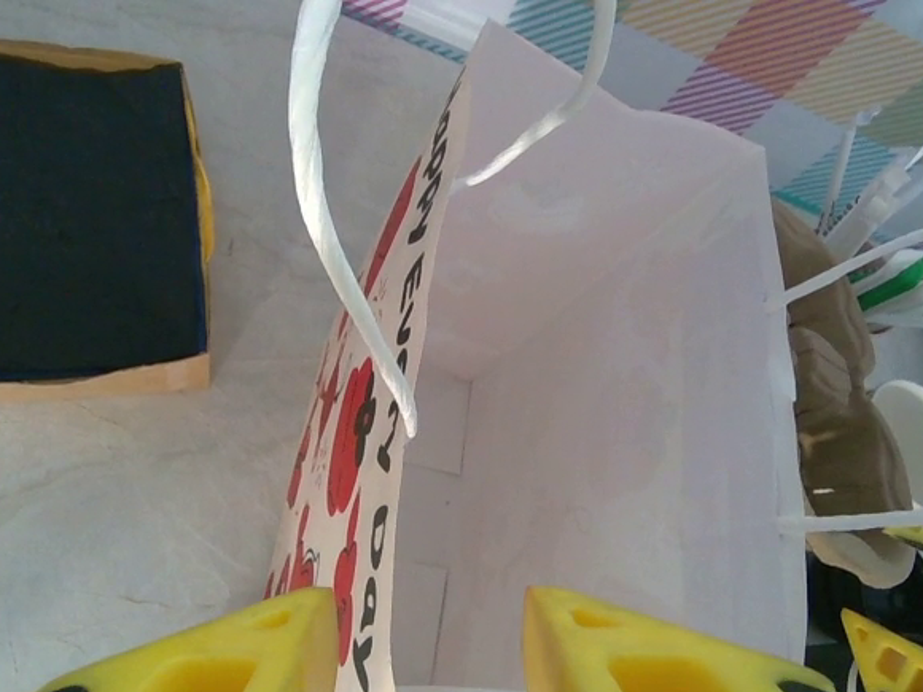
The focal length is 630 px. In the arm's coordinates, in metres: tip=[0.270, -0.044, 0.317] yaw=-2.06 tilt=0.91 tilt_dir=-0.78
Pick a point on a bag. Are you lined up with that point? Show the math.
Bag: at (610, 398)
Going straight down, the gripper lands at: (363, 629)
Offset right in the image ~ 0.130 m
Offset up in the image ~ 0.098 m
Image right, in the arm's axes = (cos(yaw), sin(yaw)) = (cos(-2.06), sin(-2.06)) = (-0.470, -0.883)
Image up, in the arm's axes = (-sin(yaw), cos(yaw)) = (0.883, -0.470)
Move = offset right * image right + offset up * image up = 0.130 * (-0.470, -0.883) + 0.098 * (0.883, -0.470) = (0.025, -0.161) m
Goal = tip + move = (0.270, -0.044) + (0.025, -0.161) = (0.295, -0.205) m
Distance to move = sqrt(0.025**2 + (-0.161)**2) = 0.163 m
Lined up (within 0.02 m)? 0.163 >= 0.02, so no
